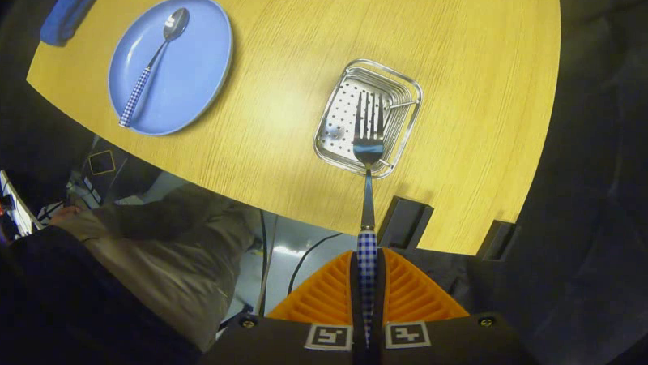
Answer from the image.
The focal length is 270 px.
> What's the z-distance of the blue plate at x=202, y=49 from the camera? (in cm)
28 cm.
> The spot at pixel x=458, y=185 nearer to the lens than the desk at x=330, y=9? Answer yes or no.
No.
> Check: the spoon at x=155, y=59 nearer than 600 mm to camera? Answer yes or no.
Yes.
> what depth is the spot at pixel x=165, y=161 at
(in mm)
321 mm.
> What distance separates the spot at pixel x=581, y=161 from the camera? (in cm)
28 cm.
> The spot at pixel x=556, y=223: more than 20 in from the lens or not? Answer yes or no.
No.
